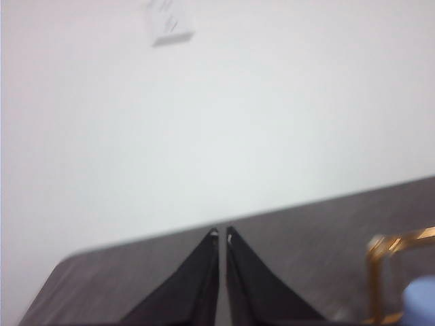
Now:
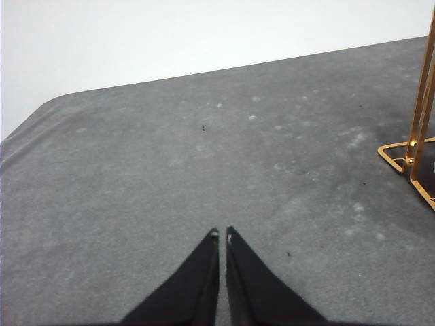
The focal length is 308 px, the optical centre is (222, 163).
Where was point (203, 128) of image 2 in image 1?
hidden
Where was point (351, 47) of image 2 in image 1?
[316, 203]
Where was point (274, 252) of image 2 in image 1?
out of view
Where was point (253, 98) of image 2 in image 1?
hidden
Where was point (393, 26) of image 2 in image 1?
[347, 185]
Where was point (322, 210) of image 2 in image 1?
out of view
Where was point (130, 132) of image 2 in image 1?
hidden
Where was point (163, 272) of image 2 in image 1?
out of view
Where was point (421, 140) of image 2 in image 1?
out of view
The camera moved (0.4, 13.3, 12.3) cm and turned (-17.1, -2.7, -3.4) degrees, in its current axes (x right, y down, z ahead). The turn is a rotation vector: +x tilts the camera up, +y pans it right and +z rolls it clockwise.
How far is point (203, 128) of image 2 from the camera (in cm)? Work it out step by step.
Same point in image 1: hidden, so can't triangulate
Depth ≈ 46.5 cm
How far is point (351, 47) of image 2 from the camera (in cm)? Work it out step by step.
Same point in image 1: (316, 203)
Lens distortion: small
Without the rotation = (316, 203) rotated by (17.1, 2.7, 3.4) degrees = (333, 116)
Shift in y = 116 - 47 = 69 px
Pixels from centre = 116 - 163 = -47 px
Depth = (focal length * move down - pixels from centre * move ahead) / shift = (308 * 13.3 - (-47) * 12.3) / 69 = (4096.4 - (-578.1)) / 69 = 4674.5 / 69 = 67.7 cm
